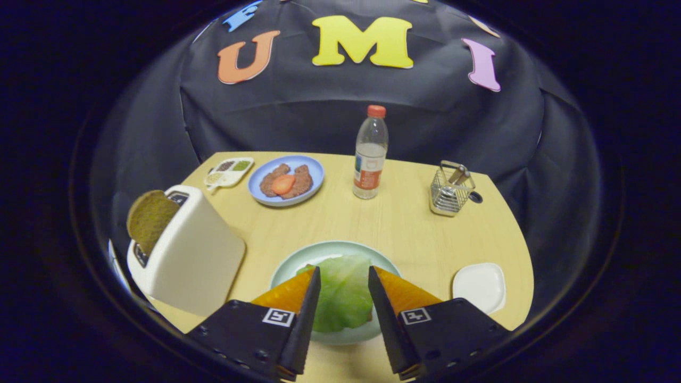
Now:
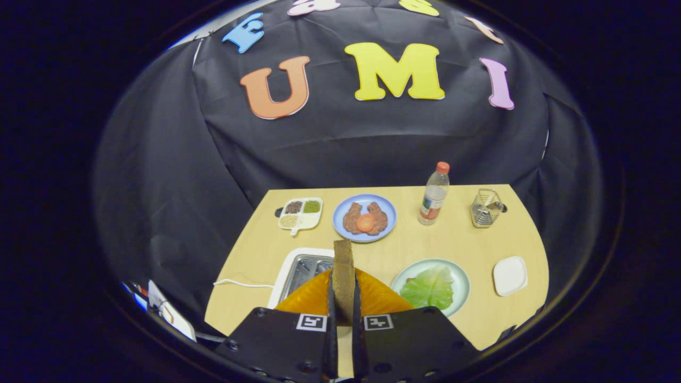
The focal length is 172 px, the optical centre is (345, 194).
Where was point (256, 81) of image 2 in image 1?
[230, 52]
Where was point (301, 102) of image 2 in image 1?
[260, 68]
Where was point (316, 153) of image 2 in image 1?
[265, 117]
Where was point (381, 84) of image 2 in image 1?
[341, 50]
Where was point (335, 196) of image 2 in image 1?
[269, 157]
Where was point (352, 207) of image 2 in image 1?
[279, 167]
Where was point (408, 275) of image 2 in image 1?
[310, 259]
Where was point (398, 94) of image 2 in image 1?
[358, 60]
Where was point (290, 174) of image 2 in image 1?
[239, 137]
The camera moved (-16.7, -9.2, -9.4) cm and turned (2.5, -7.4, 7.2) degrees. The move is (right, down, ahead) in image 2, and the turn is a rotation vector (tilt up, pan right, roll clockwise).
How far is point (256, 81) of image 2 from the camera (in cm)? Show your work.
In image 1: (230, 52)
Lens distortion: too large to triangulate
Estimated depth: about 48.5 cm
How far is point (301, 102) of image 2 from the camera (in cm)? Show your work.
In image 1: (260, 68)
Lens distortion: too large to triangulate
Estimated depth: about 57.7 cm
